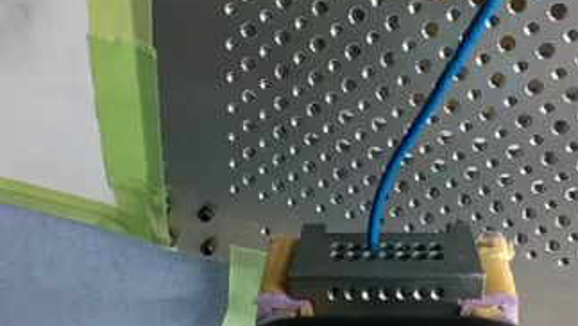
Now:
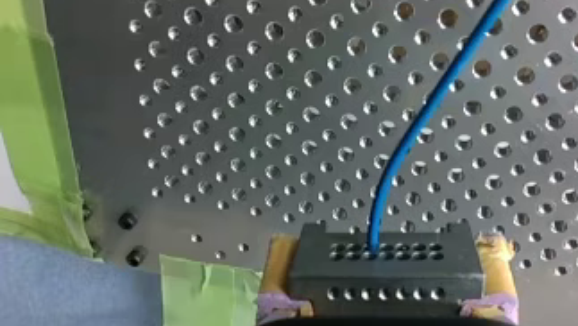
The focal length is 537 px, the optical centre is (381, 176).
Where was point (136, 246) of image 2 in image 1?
[210, 237]
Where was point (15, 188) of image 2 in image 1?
[104, 183]
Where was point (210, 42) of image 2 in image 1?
[295, 58]
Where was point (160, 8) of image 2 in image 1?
[254, 28]
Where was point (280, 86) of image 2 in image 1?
[353, 98]
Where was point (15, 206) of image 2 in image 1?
[101, 199]
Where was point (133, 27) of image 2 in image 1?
[229, 45]
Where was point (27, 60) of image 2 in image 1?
[131, 70]
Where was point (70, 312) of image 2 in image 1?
[140, 297]
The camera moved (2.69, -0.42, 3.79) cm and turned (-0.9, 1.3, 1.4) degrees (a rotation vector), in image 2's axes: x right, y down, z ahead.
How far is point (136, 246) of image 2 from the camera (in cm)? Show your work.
In image 1: (210, 237)
Lens distortion: small
With the camera's turn undone = (210, 237) rotated by (0.9, -1.3, -1.4) degrees = (198, 233)
Disparity in x = 198 - 136 = 62 px
Pixels from centre = 198 - 381 = -183 px
Depth = (focal length * move right - pixels from centre * move ahead) / disparity = (537 * 2.69 - (-183) * 3.79) / 62 = (1444.53 - (-693.57)) / 62 = 2138.1 / 62 = 34.5 cm
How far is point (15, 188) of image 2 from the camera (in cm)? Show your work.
In image 1: (104, 183)
Lens distortion: small
With the camera's turn undone = (104, 183) rotated by (0.9, -1.3, -1.4) degrees = (89, 182)
Disparity in x = 89 - 15 = 74 px
Pixels from centre = 89 - 381 = -292 px
Depth = (focal length * move right - pixels from centre * move ahead) / disparity = (537 * 2.69 - (-292) * 3.79) / 74 = (1444.53 - (-1106.68)) / 74 = 2551.21 / 74 = 34.5 cm
